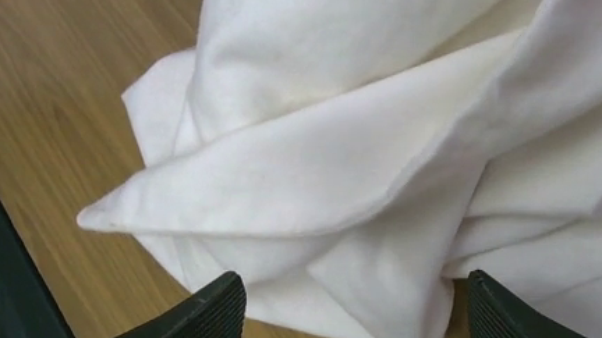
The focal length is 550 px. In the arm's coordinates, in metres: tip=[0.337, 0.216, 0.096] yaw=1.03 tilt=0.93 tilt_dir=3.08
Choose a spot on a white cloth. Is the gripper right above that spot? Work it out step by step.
White cloth: at (449, 75)
Going straight down, the gripper lands at: (421, 260)
Gap right in the image ~ 0.020 m
Gap up in the image ~ 0.056 m
Image right, in the arm's axes = (cos(yaw), sin(yaw)) = (cos(1.03), sin(1.03)) = (0.515, 0.857)
Image up, in the arm's axes = (-sin(yaw), cos(yaw)) = (-0.857, 0.515)
Move = gap right * image right + gap up * image up = 0.020 * (0.515, 0.857) + 0.056 * (-0.857, 0.515) = (-0.038, 0.046) m
Goal = tip + move = (0.337, 0.216) + (-0.038, 0.046) = (0.299, 0.262) m
Length of the move = sqrt((-0.038)**2 + 0.046**2) = 0.060 m
Lined up (within 0.02 m)? 0.060 >= 0.02, so no
